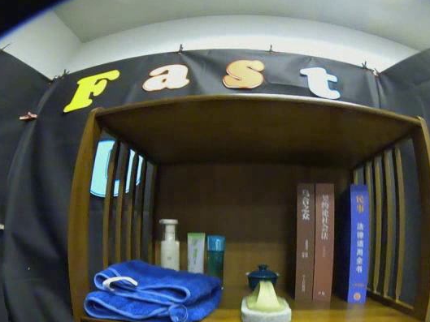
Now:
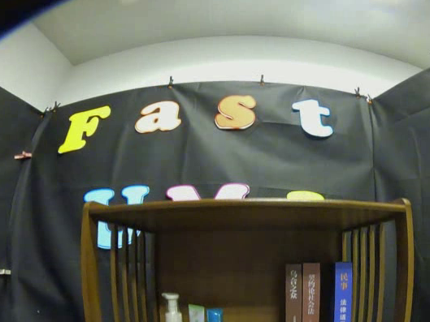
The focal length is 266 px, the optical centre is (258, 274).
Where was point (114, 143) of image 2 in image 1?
[120, 101]
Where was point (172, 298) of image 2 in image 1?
[170, 223]
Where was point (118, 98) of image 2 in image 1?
[127, 63]
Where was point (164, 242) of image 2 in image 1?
[166, 175]
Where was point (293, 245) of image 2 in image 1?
[303, 176]
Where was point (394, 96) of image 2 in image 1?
[400, 70]
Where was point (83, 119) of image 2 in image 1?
[91, 82]
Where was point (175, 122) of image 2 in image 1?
[184, 82]
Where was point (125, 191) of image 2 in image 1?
hidden
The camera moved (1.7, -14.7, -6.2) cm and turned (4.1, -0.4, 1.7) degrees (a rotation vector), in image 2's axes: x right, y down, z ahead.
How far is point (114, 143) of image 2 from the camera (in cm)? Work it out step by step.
In image 1: (120, 101)
Lens distortion: too large to triangulate
Depth ≈ 106.2 cm
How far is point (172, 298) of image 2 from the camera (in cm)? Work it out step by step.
In image 1: (170, 223)
Lens distortion: too large to triangulate
Depth ≈ 61.9 cm
